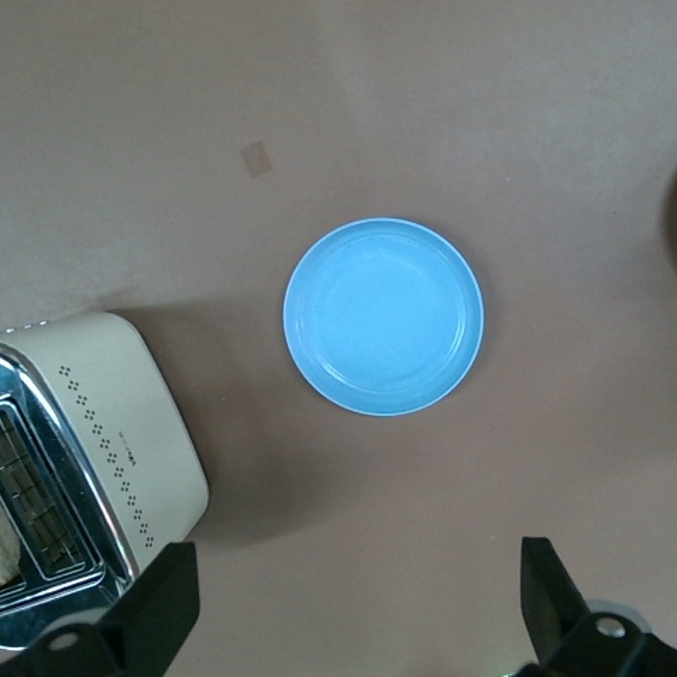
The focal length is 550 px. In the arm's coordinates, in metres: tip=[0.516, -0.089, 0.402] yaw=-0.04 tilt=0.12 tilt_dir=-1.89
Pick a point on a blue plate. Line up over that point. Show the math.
Blue plate: pixel (382, 303)
Going straight down, the gripper lands at: (401, 324)
Gap right in the picture ≈ -0.018 m
Gap up in the picture ≈ 0.020 m
Picture right, in the arm's axes = (cos(yaw), sin(yaw)) = (cos(-0.04), sin(-0.04)) = (0.999, -0.040)
Picture up, in the arm's axes = (-sin(yaw), cos(yaw)) = (0.040, 0.999)
Move = gap right × picture right + gap up × picture up = -0.018 × (0.999, -0.040) + 0.020 × (0.040, 0.999) = (-0.017, 0.021) m
New position = tip + move = (0.516, -0.089) + (-0.017, 0.021) = (0.499, -0.068) m
Length of the move = √((-0.017)² + 0.021²) = 0.027 m
Lined up already (within 0.02 m)? 0.027 ≥ 0.02, so no
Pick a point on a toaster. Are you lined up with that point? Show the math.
Toaster: pixel (62, 423)
Going straight down, the gripper lands at: (401, 324)
Gap right in the picture ≈ -0.249 m
Gap up in the picture ≈ -0.044 m
Picture right, in the arm's axes = (cos(yaw), sin(yaw)) = (cos(-0.04), sin(-0.04)) = (0.999, -0.040)
Picture up, in the arm's axes = (-sin(yaw), cos(yaw)) = (0.040, 0.999)
Move = gap right × picture right + gap up × picture up = -0.249 × (0.999, -0.040) + (-0.044) × (0.040, 0.999) = (-0.251, -0.034) m
New position = tip + move = (0.516, -0.089) + (-0.251, -0.034) = (0.265, -0.123) m
Length of the move = √((-0.251)² + (-0.034)²) = 0.253 m
Lined up (within 0.02 m)? 0.253 ≥ 0.02, so no
